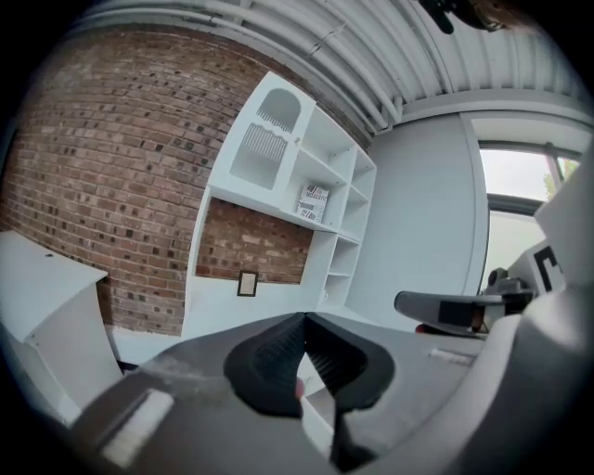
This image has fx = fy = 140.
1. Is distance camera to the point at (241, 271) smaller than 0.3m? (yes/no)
No
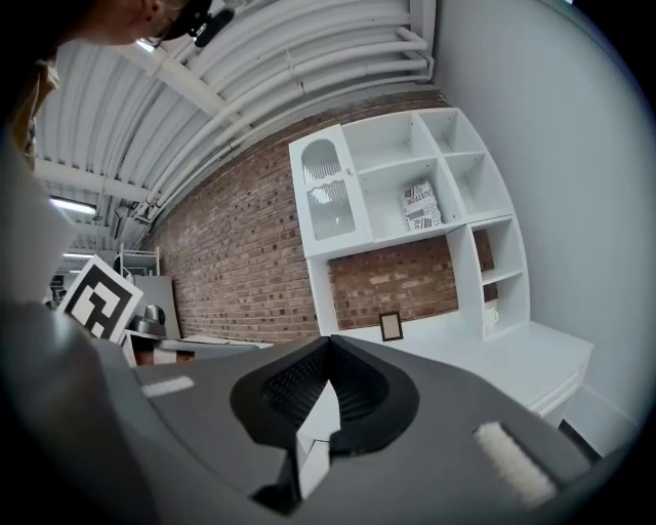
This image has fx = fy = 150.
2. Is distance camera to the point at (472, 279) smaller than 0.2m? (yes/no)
No
